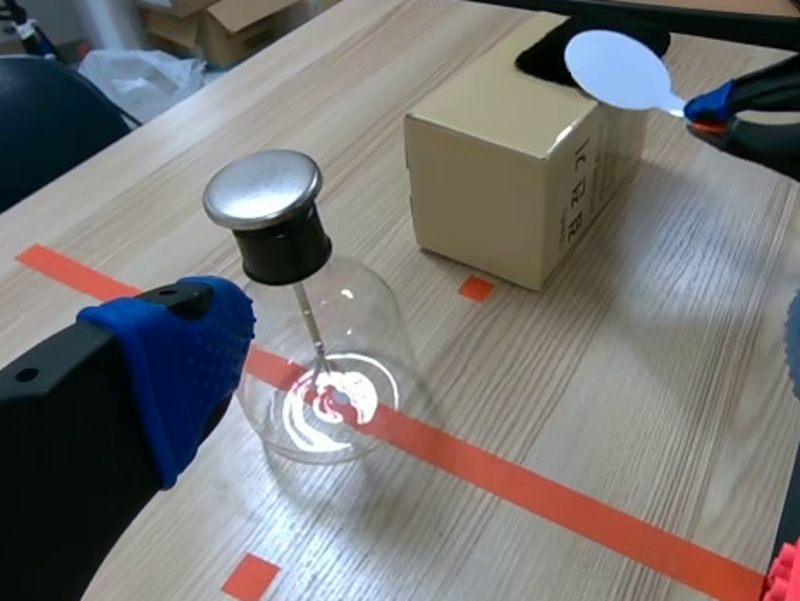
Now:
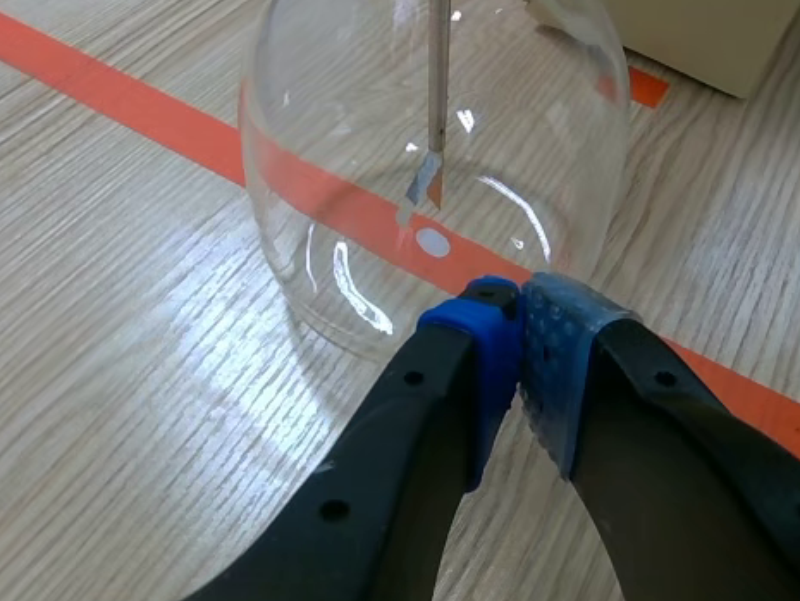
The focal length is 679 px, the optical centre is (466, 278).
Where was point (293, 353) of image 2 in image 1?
[262, 461]
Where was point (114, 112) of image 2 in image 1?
hidden
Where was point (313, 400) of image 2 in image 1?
[271, 483]
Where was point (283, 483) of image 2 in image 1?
[252, 524]
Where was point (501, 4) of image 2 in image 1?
[318, 304]
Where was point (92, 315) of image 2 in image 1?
hidden
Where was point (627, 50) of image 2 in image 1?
[472, 265]
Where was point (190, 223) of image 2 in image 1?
hidden
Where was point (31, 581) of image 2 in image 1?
[136, 573]
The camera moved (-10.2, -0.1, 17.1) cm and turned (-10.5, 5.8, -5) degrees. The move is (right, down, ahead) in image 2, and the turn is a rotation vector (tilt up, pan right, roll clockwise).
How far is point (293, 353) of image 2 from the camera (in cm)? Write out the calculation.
In image 1: (262, 461)
Lens distortion: small
With the camera's turn undone = (262, 461) rotated by (10.5, -5.8, 5) degrees = (182, 315)
Disparity in x = 182 − 293 = -111 px
Pixels from centre = 182 − 466 = -284 px
Depth = (focal length × move right − pixels from centre × move ahead) ÷ disparity = (679 × (-10.2) − (-284) × 17.1) ÷ (-111) = (-6925.8 − (-4856.4)) ÷ (-111) = -2069.4 ÷ (-111) = 18.6 cm
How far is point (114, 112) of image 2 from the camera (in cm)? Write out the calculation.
In image 1: hidden, so can't triangulate
Depth ≈ 23.1 cm
